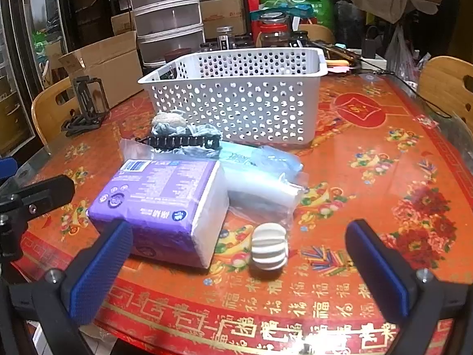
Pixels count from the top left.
Can I get the width of the white ribbed ball @ [268, 246]?
Answer: The breadth of the white ribbed ball @ [268, 246] is about 3.3 centimeters.
Compute the depth of the white ribbed ball @ [268, 246] in camera coordinates.
Answer: The depth of the white ribbed ball @ [268, 246] is 20.7 centimeters.
